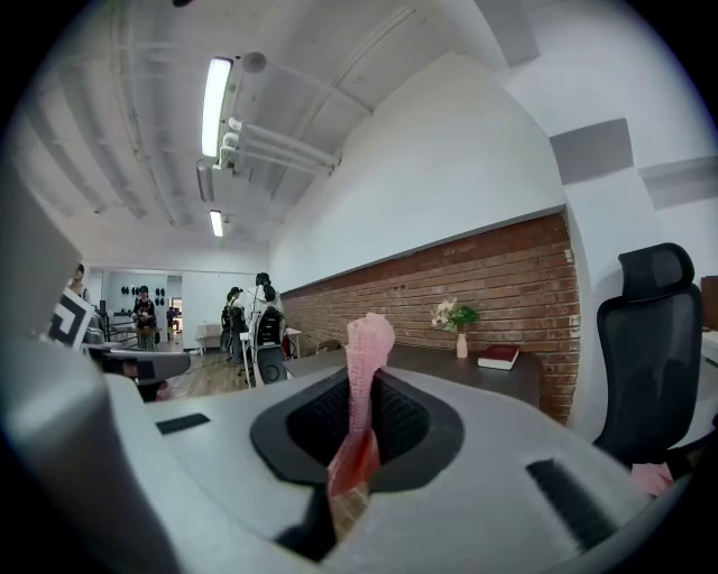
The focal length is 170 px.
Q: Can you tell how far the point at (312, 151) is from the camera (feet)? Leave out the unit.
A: 5.2
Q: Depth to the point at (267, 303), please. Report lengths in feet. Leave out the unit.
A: 5.5
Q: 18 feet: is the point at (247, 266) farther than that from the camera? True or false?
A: false
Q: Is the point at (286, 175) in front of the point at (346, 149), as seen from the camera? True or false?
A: false
